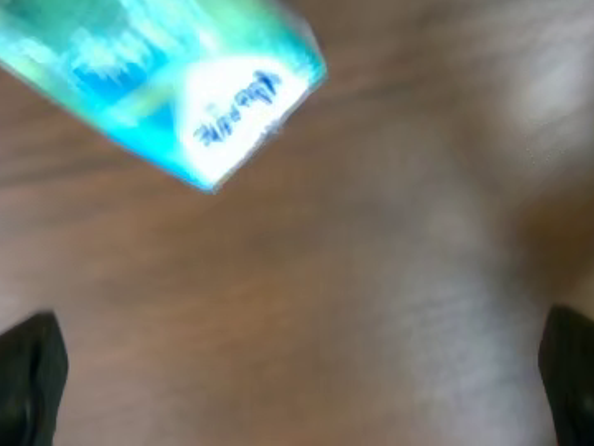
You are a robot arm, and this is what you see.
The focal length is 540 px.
Q1. Euclidean distance, fingertips → the packet?
A1. I'd put it at 3.1 in.

